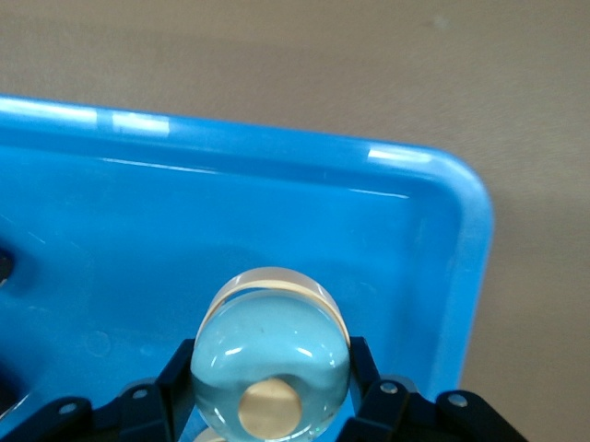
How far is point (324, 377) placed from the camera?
0.380 feet

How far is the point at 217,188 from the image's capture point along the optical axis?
0.614 ft

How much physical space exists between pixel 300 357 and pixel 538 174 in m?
0.16

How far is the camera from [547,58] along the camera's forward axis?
0.569 feet

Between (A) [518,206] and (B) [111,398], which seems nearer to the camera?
(A) [518,206]

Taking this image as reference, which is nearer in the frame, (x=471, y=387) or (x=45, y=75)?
(x=45, y=75)

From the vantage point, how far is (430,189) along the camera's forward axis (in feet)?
0.54

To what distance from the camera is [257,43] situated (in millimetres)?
177

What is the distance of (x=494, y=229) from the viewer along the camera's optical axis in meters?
0.19

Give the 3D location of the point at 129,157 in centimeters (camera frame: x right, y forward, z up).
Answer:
(-8.7, 18.3, 3.4)

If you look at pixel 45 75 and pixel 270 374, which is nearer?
pixel 270 374

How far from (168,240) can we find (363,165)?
111 mm

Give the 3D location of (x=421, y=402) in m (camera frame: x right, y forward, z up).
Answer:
(0.039, 0.110, -0.056)

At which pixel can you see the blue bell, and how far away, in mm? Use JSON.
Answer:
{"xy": [270, 355], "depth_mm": 112}

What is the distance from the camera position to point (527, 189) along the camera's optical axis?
185mm

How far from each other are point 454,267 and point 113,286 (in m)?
0.18

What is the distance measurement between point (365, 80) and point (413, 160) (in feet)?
0.17

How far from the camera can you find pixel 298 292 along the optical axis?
0.13m
